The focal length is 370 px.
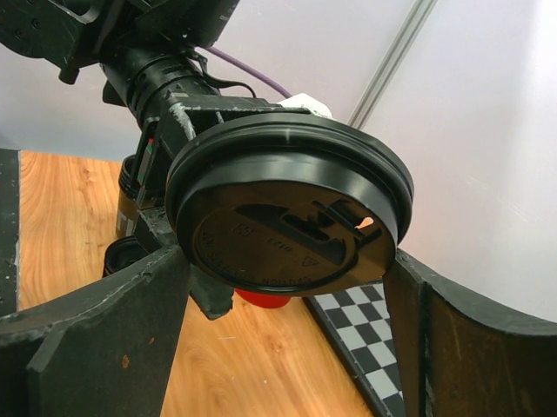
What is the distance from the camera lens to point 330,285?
0.463 feet

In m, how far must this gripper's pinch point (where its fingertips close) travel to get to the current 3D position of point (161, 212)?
0.10

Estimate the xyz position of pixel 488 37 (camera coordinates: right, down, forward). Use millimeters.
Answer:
(414, -337, 704)

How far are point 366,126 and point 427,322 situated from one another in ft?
2.98

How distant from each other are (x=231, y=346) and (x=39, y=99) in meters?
0.51

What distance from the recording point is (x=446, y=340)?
0.256 ft

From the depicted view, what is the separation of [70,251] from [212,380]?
0.24m

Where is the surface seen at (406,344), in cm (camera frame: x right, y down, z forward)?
(3.8, 4.1, 10.9)

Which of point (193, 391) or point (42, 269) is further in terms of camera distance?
point (42, 269)

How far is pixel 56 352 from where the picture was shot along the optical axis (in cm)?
7.1

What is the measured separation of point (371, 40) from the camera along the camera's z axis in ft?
2.70

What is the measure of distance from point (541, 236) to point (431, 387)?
0.67m

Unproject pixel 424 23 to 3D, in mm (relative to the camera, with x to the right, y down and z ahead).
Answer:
(332, -421, 823)

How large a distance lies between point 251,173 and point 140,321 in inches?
2.01

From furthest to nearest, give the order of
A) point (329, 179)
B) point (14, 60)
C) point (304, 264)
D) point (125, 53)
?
point (14, 60) > point (125, 53) > point (304, 264) > point (329, 179)

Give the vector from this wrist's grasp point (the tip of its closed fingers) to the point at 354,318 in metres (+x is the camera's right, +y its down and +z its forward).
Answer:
(0.115, 0.153, 0.421)

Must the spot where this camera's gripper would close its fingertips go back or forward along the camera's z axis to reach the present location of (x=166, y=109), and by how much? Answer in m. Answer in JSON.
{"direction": "forward", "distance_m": 0.033}

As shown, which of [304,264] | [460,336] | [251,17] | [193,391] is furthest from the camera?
[251,17]

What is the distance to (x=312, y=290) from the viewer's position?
145mm

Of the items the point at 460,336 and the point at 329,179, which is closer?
the point at 460,336

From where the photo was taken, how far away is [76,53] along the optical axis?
0.780 ft

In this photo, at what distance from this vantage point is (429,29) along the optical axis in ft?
2.66

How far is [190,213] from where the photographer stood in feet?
0.40

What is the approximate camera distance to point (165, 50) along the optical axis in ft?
0.82

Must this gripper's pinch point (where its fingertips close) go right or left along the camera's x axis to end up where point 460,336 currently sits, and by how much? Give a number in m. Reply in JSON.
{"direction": "right", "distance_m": 0.032}

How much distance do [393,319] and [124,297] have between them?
8.5 centimetres
